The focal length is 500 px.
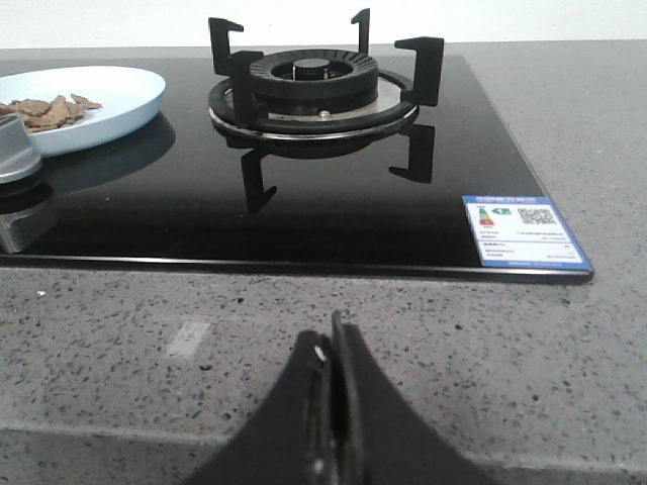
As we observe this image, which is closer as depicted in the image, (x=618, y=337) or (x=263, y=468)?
(x=263, y=468)

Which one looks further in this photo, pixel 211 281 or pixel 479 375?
pixel 211 281

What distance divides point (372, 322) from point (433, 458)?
0.137m

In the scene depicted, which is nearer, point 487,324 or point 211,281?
point 487,324

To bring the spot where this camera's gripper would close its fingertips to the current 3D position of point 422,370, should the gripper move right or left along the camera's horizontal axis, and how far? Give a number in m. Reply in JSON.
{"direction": "right", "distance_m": 0.034}

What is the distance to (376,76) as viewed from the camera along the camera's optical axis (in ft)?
1.334

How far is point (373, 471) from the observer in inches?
2.47

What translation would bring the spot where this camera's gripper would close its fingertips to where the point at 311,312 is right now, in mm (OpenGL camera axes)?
(-7, -2, -92)

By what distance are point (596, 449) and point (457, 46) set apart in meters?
0.577

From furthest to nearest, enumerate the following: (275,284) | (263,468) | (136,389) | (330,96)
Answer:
1. (330,96)
2. (275,284)
3. (136,389)
4. (263,468)

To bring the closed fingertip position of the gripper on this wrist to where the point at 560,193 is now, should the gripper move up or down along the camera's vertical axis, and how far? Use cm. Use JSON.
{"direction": "up", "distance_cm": 5.4}

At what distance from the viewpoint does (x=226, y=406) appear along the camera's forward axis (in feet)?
0.558

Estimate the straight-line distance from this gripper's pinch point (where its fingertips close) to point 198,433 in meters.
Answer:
0.070

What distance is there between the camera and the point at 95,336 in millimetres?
200

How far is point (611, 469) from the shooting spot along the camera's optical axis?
0.148 metres

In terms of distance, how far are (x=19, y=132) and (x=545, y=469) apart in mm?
316

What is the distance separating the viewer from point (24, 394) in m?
0.177

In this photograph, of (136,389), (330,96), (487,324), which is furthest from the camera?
(330,96)

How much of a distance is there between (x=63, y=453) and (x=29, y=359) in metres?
0.049

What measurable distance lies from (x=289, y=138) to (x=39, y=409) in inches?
9.28

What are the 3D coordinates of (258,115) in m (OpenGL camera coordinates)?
(-0.046, 0.085, -0.368)

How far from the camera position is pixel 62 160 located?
33.9 centimetres

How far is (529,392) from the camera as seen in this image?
0.565 feet

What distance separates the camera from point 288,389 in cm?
8.5

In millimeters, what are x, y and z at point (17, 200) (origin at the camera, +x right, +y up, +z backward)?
(-175, 17, -290)

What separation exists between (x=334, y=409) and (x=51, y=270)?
7.65 inches

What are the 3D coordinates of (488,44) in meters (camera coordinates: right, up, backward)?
(0.214, 0.236, -0.636)
